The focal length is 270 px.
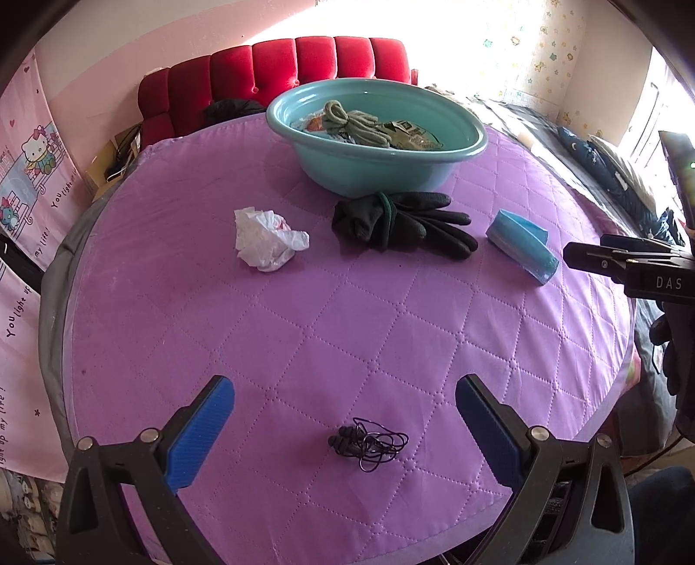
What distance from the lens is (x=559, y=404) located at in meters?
0.185

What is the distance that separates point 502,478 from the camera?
6.1cm

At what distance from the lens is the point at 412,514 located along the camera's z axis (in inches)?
5.91

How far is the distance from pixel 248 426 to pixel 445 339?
0.179 metres

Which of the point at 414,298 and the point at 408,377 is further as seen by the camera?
the point at 414,298

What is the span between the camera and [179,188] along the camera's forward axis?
0.305 metres

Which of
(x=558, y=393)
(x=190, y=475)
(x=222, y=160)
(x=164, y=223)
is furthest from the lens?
(x=222, y=160)

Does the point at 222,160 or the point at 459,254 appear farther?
the point at 222,160

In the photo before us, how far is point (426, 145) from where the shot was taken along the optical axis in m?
0.281

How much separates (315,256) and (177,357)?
162 mm

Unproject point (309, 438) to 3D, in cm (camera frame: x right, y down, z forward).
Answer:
(-2.4, 10.3, 18.0)

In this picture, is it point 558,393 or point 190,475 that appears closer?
point 190,475

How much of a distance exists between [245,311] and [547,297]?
12.58 inches

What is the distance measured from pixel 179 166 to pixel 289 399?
1.287ft

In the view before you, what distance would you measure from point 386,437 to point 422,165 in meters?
0.239

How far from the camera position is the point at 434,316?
231mm

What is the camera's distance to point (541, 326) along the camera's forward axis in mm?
223

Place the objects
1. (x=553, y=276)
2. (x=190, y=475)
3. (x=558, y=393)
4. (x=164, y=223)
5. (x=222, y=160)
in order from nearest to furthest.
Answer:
1. (x=190, y=475)
2. (x=558, y=393)
3. (x=553, y=276)
4. (x=164, y=223)
5. (x=222, y=160)

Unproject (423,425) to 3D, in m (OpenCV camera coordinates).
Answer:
(0.063, 0.098, 0.187)

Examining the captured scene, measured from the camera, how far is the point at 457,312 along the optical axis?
0.766 ft

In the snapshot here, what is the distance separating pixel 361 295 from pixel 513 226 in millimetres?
184

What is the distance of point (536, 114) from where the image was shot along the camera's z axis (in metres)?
1.170

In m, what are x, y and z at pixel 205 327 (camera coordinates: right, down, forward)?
(-0.122, 0.023, 0.216)
